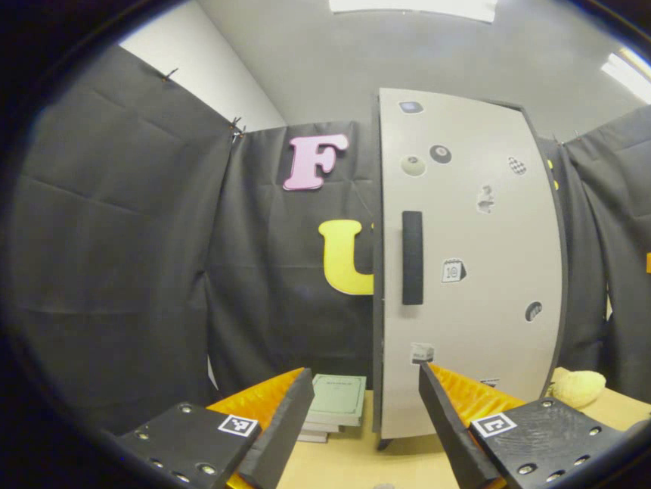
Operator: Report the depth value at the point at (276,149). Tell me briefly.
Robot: Roughly 116.5 cm from the viewpoint.
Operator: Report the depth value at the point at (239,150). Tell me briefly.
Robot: Roughly 120.1 cm from the viewpoint.
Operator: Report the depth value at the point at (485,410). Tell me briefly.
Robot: Roughly 6.8 cm from the viewpoint.
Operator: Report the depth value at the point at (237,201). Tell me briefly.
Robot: Roughly 111.2 cm from the viewpoint.
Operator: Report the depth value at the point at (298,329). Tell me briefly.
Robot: Roughly 94.8 cm from the viewpoint.
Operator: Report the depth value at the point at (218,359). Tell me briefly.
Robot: Roughly 98.3 cm from the viewpoint.
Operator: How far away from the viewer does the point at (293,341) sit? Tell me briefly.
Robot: About 94.4 cm.
